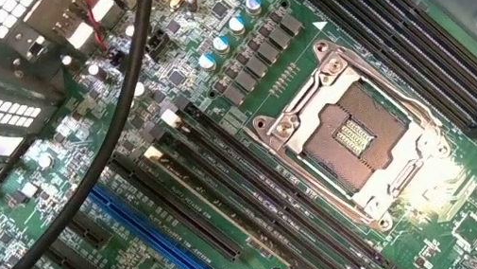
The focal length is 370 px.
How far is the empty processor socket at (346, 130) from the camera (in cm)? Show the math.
Real size ≈ 8.3 cm
Edge pixels: (298, 94), (411, 179)
Apparent size = √((411 − 298)² + (179 − 94)²) = 141 px
Distance from the camera = focal length × real size / apparent size = 370 × 8.3 / 141 = 21.8 cm
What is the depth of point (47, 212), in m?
0.212
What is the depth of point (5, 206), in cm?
21.1
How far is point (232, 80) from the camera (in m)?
0.213
